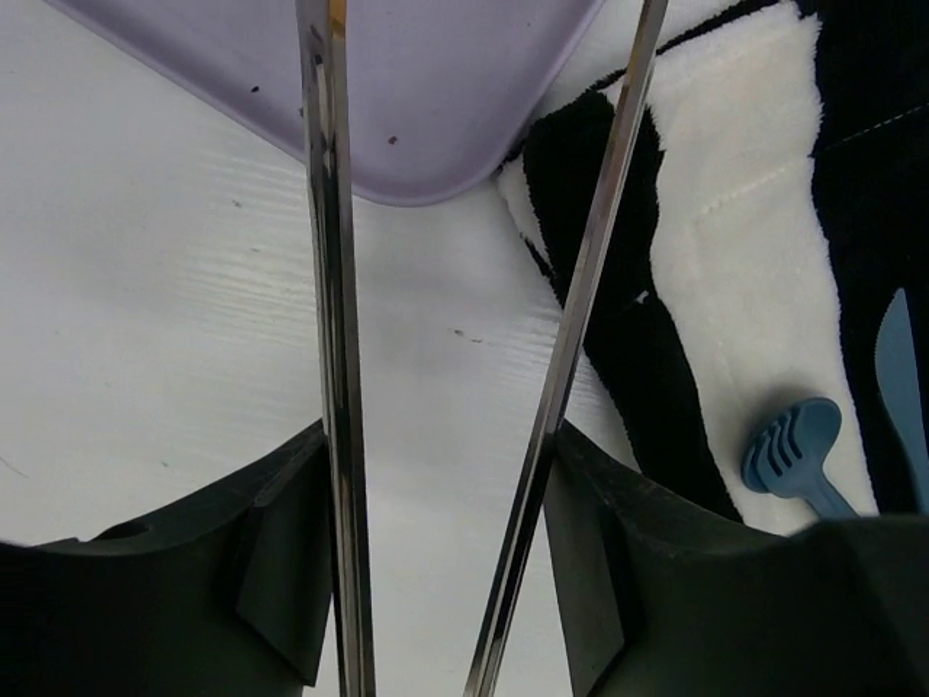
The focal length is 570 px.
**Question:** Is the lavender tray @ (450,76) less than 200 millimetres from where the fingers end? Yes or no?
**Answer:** Yes.

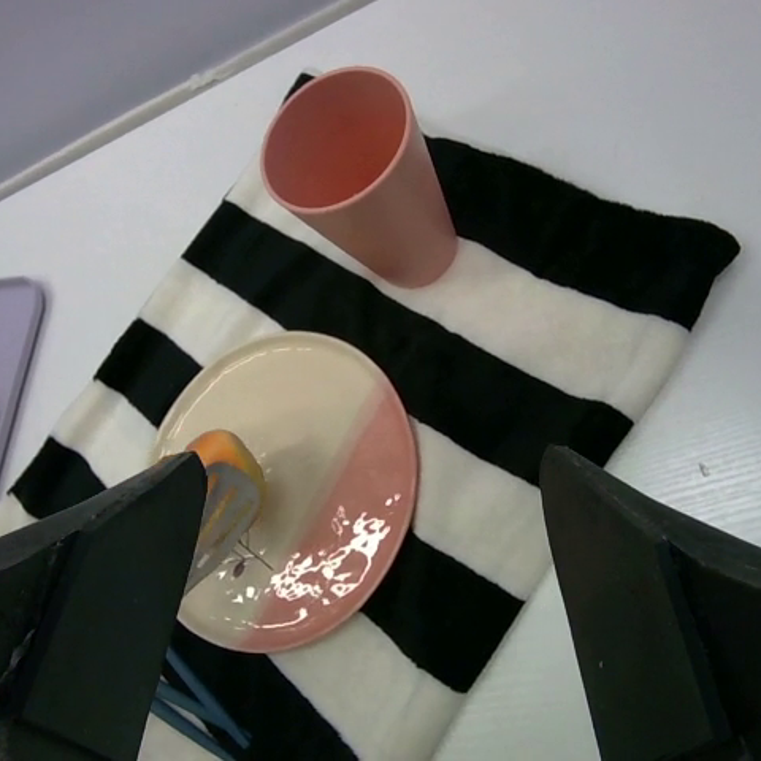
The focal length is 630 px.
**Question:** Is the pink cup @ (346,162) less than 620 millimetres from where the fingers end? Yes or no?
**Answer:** Yes.

